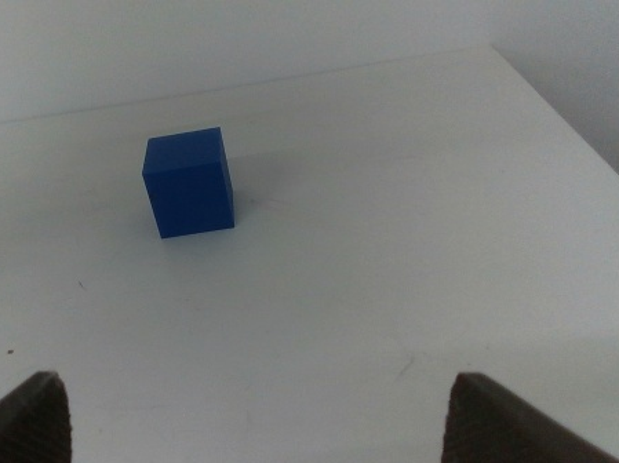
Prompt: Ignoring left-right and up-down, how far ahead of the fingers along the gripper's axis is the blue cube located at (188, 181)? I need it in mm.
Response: That'd be 287 millimeters.

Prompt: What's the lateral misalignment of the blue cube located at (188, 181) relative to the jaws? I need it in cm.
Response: Approximately 3.2 centimeters left.

